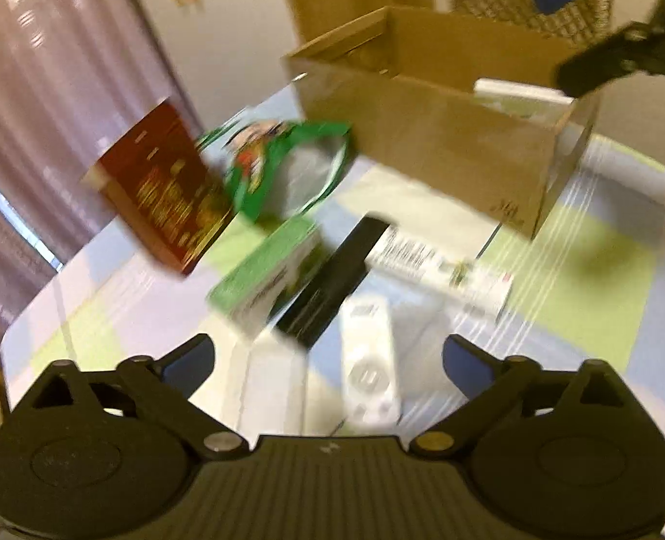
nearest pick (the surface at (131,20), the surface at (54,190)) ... surface at (131,20)
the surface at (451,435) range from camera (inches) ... 2.5
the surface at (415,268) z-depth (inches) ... 11.3
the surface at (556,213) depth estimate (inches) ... 12.1
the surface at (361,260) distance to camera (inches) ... 12.6
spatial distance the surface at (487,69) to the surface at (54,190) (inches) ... 52.3
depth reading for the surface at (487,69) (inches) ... 15.5
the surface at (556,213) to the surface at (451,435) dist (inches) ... 12.9
